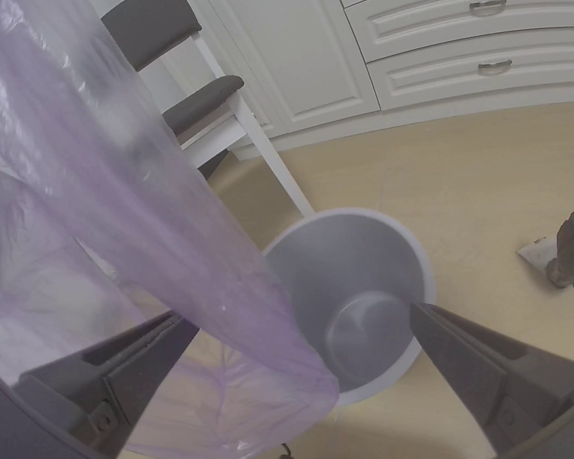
Input: Report the point-to-point distance between the spot at (471, 217) and the spot at (400, 283). Give it in centimetres. Answer in a sentence.
Output: A straight line from the spot at (471, 217) to the spot at (400, 283) would be 27.8 centimetres long.
Input: Could you estimate how far the spot at (253, 60) is from the camera, in centimetres? Answer in a sentence.
Output: Measured from the camera, the spot at (253, 60) is 69.0 centimetres away.
Input: Tell me if the spot at (400, 283) is farther away than the spot at (392, 145). Reply YES or NO.
Output: NO
Input: Camera-to-spot at (471, 217) range, in centimetres? Answer in a sentence.
Output: Relative to the camera, the spot at (471, 217) sits at a depth of 41.4 centimetres.
Input: What's the camera's distance to the spot at (397, 158), in centimetres? Answer in a sentence.
Output: The depth at the spot at (397, 158) is 64.1 centimetres.
Input: Relative to the camera, is the spot at (472, 97) nearer than the spot at (286, 251)? Reply YES or NO.
Output: NO
